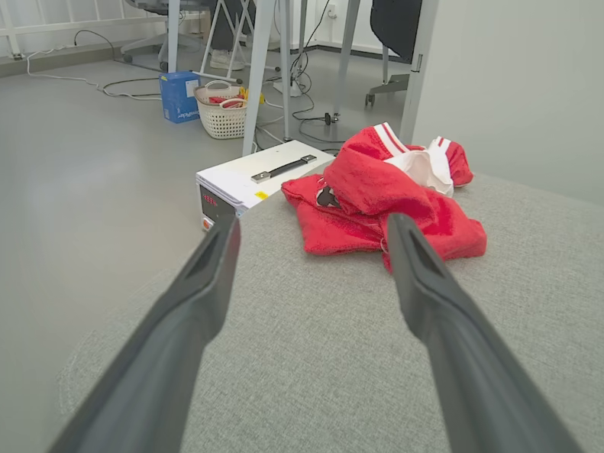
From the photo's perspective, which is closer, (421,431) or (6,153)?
(421,431)

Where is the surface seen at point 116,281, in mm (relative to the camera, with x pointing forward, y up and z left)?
(853, -125, 425)

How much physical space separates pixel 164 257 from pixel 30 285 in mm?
296

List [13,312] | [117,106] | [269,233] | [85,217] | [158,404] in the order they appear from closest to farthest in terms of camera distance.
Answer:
[158,404]
[269,233]
[13,312]
[85,217]
[117,106]

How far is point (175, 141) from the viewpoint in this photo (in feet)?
4.936

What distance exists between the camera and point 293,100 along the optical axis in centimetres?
198.3

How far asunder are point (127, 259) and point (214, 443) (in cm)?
79.5

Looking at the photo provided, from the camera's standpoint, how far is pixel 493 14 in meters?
0.597

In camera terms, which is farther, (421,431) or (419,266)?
(421,431)

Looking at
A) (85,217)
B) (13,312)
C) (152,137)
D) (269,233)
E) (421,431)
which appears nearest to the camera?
(421,431)

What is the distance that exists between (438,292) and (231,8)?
2559 mm

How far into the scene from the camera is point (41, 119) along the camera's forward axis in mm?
1709

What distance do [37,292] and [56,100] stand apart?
159.8cm

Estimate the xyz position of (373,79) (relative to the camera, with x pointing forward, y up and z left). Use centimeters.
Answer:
(247.7, 101.0, -49.1)

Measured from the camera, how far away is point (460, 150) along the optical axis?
1.419 feet

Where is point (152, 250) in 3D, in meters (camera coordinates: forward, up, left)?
(0.946, -0.059, 0.381)

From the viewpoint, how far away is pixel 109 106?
1.876m

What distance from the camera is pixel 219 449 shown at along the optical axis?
0.726ft

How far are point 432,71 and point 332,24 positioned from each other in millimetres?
2643

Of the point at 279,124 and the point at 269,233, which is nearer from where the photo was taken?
the point at 269,233

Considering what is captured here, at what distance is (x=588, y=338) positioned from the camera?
0.266m

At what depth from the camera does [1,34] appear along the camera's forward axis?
6.829 feet

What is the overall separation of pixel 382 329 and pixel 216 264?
0.711 ft
